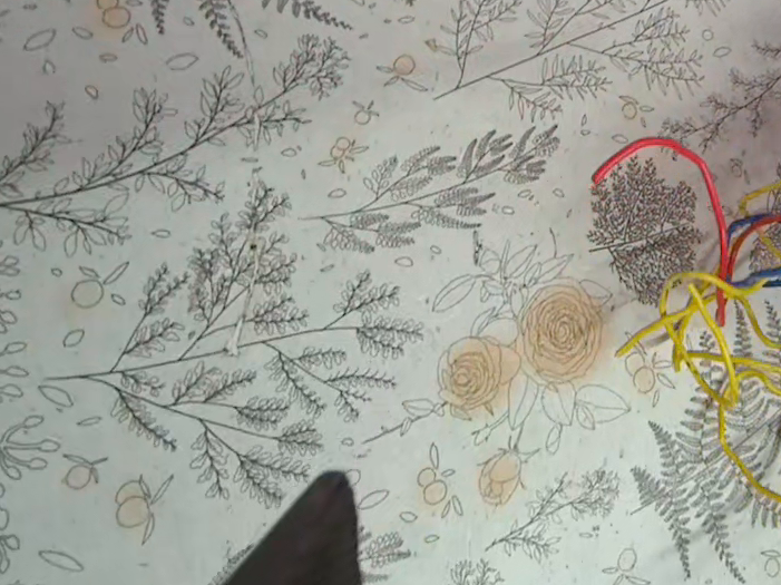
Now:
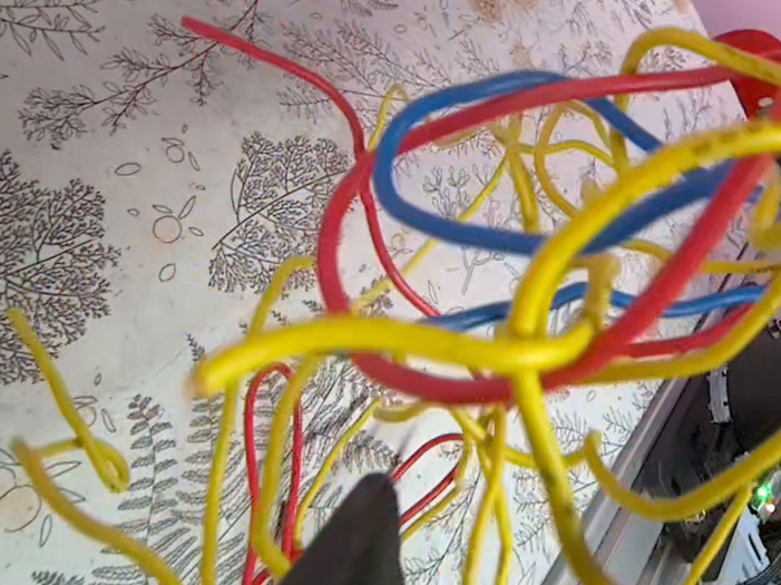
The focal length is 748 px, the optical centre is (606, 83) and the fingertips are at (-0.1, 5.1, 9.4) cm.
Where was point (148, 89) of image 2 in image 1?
[725, 122]
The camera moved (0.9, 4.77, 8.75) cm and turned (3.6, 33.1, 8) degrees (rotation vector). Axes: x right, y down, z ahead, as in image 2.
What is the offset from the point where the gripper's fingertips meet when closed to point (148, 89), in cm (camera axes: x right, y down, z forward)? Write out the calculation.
Same point in image 1: (725, 122)
Lens distortion: small
Without the rotation = (725, 122) rotated by (-3.6, -33.1, -8) degrees = (282, 190)
Disparity in x = 282 - 148 = 134 px
Pixels from centre = 282 - 606 = -324 px
Depth = (focal length * move right - pixels from centre * move ahead) / disparity = (748 * 0.9 - (-324) * 8.75) / 134 = (673.2 - (-2835)) / 134 = 3508.2 / 134 = 26.2 cm
Right of the camera = (x - centre x) * depth / focal length = (148 - 606) * 26.2 / 748 = -16.0 cm
Down from the camera = (y - centre y) * depth / focal length = (89 - 83) * 26.2 / 748 = 0.2 cm
Offset = (right, down, depth) - fingertips = (-16.0, 0.2, 26.2) - (-0.1, 5.1, 9.4) = (-15.9, -4.9, 16.8) cm
Between the fingers? no
